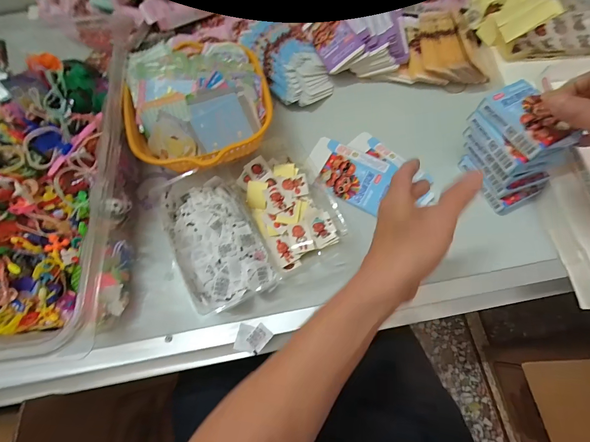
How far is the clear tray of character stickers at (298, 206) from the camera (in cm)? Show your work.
Opposite edges: (258, 156), (319, 255)
Actual span: about 16.3 cm
Span in pixels = sqrt((319 - 258)^2 + (255 - 156)^2) = 116 px
Focal length: about 300 px
Distance from the camera = focal length * actual span / span in pixels = 300 * 16.3 / 116 = 42.2 cm
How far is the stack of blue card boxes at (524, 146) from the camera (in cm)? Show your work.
Opposite edges: (570, 121), (497, 214)
Actual span: about 15.4 cm
Span in pixels = sqrt((570 - 497)^2 + (214 - 121)^2) = 118 px
Distance from the camera = focal length * actual span / span in pixels = 300 * 15.4 / 118 = 39.2 cm
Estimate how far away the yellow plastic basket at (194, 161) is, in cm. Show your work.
Opposite edges: (121, 106), (273, 106)
Actual span: about 21.8 cm
Span in pixels = 273 - 121 = 152 px
Distance from the camera = focal length * actual span / span in pixels = 300 * 21.8 / 152 = 43.0 cm
